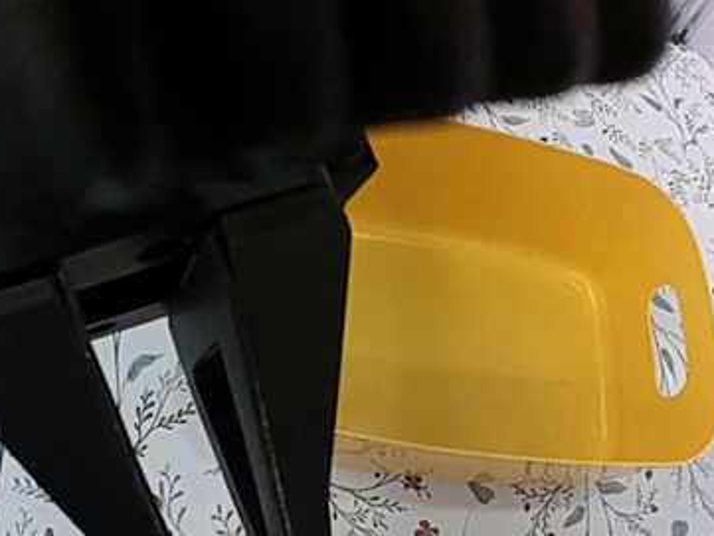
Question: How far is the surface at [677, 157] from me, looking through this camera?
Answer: About 25.8 inches

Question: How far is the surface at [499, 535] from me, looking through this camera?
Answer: About 16.7 inches

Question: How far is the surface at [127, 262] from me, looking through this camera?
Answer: About 3.6 inches

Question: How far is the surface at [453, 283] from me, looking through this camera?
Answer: About 19.8 inches

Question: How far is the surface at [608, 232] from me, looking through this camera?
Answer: About 19.4 inches

